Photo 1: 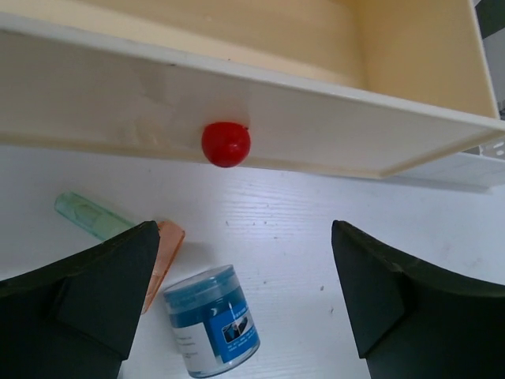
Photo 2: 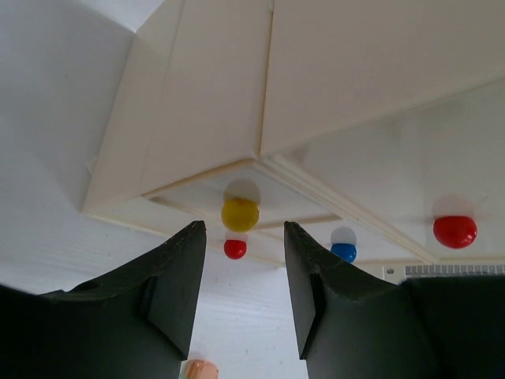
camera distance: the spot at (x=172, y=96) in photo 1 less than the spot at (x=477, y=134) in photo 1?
yes
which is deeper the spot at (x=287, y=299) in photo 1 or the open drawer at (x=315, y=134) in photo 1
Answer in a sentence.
My answer is the spot at (x=287, y=299) in photo 1.
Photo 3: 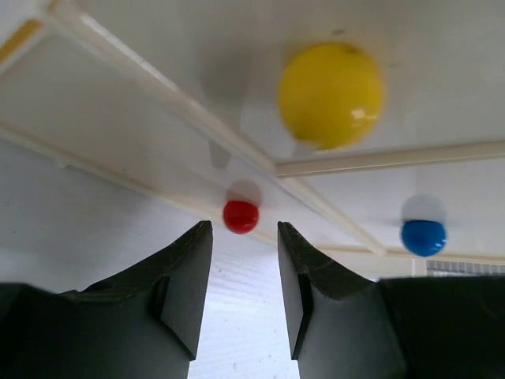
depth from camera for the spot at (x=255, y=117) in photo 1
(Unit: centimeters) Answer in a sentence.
The depth is 11.2 centimetres.
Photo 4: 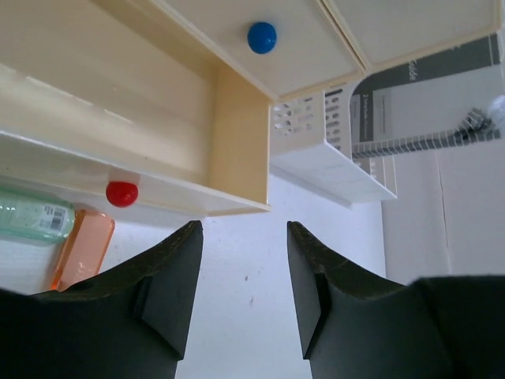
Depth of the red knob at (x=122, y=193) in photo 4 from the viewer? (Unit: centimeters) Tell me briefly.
About 19.0 centimetres.
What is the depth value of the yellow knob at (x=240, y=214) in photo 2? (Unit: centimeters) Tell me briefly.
14.9 centimetres or so.
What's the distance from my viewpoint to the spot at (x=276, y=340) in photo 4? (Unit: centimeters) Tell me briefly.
Looks like 36.8 centimetres.
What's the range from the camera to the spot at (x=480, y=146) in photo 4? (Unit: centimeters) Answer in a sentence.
Its depth is about 71.0 centimetres.
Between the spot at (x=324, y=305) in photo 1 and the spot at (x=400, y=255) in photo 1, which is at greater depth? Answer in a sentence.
I'd go with the spot at (x=324, y=305) in photo 1.
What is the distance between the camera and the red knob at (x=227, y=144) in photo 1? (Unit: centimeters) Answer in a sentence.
Its depth is about 11.3 centimetres.
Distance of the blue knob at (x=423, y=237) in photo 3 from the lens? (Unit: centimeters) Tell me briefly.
About 13.6 centimetres.
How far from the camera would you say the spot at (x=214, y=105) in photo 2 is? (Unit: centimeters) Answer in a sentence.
The spot at (x=214, y=105) in photo 2 sits about 13.0 centimetres away.
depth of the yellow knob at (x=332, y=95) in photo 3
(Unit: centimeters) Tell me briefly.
About 5.1 centimetres.
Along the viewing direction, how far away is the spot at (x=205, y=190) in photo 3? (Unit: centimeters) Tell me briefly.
14.0 centimetres, roughly.
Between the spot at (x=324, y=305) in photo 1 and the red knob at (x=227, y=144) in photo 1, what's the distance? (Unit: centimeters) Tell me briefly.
Roughly 28.2 centimetres.
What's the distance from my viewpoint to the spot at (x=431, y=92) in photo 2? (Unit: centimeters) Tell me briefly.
Roughly 7.2 centimetres.
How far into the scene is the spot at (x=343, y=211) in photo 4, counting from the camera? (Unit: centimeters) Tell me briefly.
About 58.7 centimetres.
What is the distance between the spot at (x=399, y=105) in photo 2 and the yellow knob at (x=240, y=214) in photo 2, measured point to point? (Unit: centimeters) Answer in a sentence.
They're about 9.0 centimetres apart.
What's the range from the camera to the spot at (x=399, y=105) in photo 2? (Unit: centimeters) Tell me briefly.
Roughly 7.7 centimetres from the viewpoint.
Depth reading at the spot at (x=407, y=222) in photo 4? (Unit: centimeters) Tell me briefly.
Roughly 77.3 centimetres.
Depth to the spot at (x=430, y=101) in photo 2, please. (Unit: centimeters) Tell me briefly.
Roughly 7.3 centimetres.
